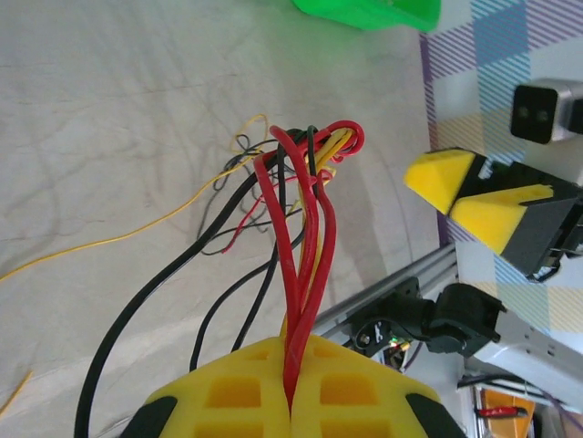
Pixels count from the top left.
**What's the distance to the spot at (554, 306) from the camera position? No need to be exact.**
It's roughly 0.68 m from the lens.

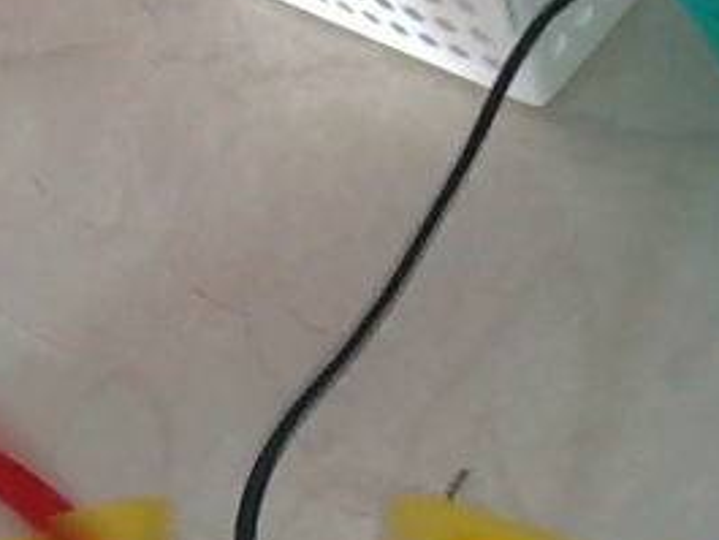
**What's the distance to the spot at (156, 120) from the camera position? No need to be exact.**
It's roughly 0.45 m from the lens.

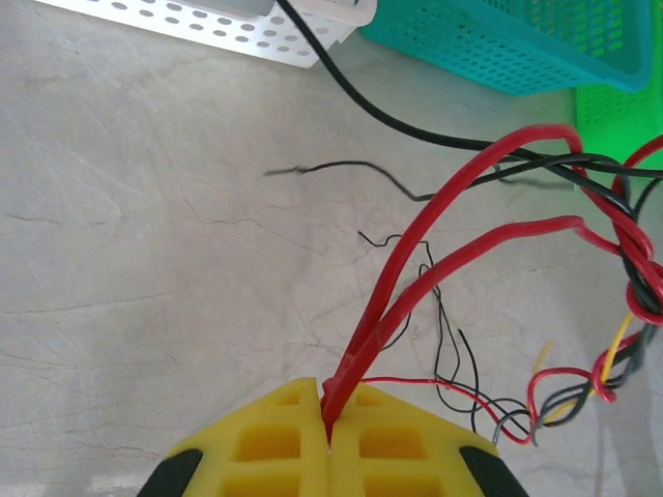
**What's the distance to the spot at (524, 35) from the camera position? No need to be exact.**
It's roughly 0.27 m from the lens.

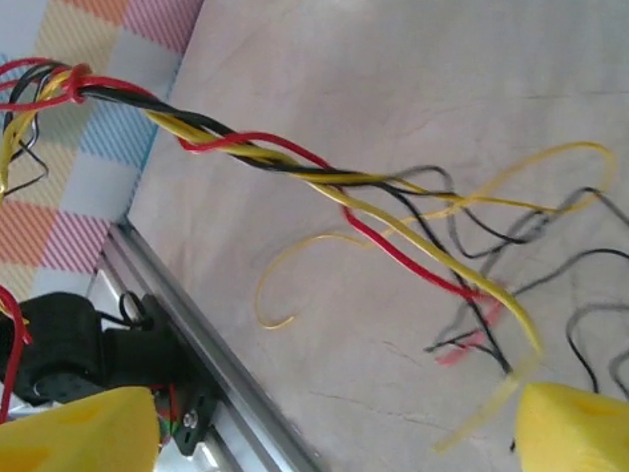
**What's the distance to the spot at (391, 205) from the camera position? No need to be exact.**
It's roughly 0.34 m from the lens.

